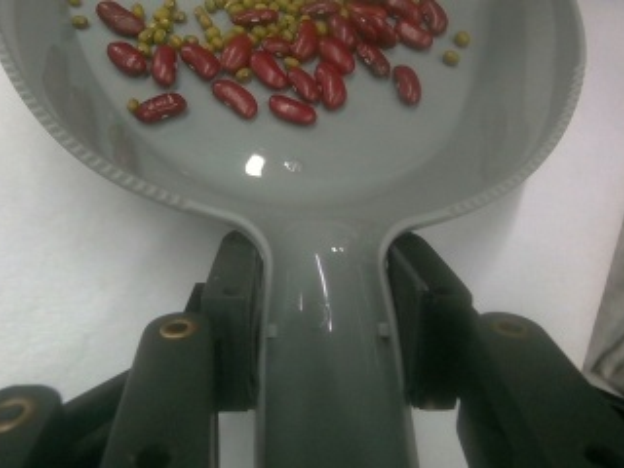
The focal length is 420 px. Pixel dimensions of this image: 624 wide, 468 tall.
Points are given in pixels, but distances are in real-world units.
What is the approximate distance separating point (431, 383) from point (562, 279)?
96 millimetres

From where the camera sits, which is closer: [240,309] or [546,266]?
[240,309]

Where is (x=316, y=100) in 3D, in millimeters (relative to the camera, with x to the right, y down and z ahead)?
(1, -43, 138)

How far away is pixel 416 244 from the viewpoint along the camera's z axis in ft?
0.297

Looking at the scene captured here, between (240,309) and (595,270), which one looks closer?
(240,309)

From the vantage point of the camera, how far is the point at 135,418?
5.1 centimetres

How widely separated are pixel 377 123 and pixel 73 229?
101 mm

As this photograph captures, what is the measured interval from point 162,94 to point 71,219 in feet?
0.155

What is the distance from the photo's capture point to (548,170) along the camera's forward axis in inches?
6.49

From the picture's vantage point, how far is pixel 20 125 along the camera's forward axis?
13.2 centimetres

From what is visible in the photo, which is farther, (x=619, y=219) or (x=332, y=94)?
(x=619, y=219)

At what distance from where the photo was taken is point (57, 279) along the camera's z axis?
11.6cm

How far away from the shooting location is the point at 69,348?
0.110m

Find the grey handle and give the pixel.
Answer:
(324,322)

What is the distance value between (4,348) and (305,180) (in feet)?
0.309

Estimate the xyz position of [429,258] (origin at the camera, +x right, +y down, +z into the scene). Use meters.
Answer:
(0.023, 0.005, 0.086)

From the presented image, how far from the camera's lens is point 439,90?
0.508ft

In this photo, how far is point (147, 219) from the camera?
12.8 cm
